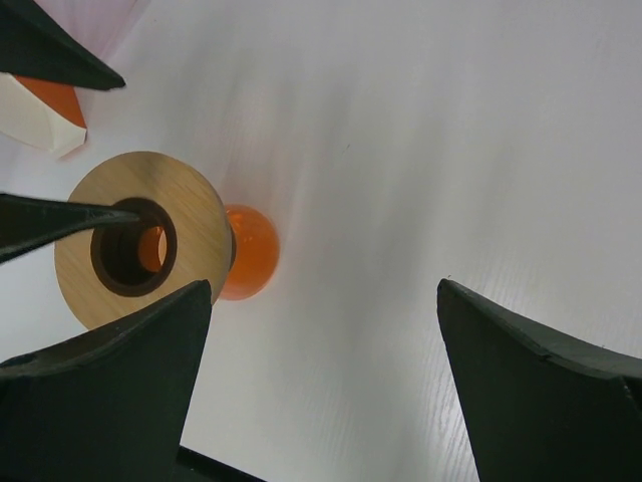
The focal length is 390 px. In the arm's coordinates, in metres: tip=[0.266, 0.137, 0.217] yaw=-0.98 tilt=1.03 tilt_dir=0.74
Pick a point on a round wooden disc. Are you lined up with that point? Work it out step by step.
Round wooden disc: pixel (152, 176)
Where the gripper would land if lowered straight down: (380, 290)
Error right in the image ≈ -0.121 m
Error up in the image ≈ 0.069 m
Image right, in the arm's axes = (cos(yaw), sin(yaw)) = (cos(-0.98), sin(-0.98)) = (0.557, -0.830)
Image up, in the arm's axes = (-sin(yaw), cos(yaw)) = (0.830, 0.557)
Move = error right * image right + error up * image up = -0.121 * (0.557, -0.830) + 0.069 * (0.830, 0.557) = (-0.010, 0.139) m
Target = tip + move = (0.266, 0.137) + (-0.010, 0.139) = (0.256, 0.276) m
Length of the move = sqrt((-0.010)^2 + 0.139^2) = 0.139 m
Lined up (within 0.02 m)? 0.139 >= 0.02, so no
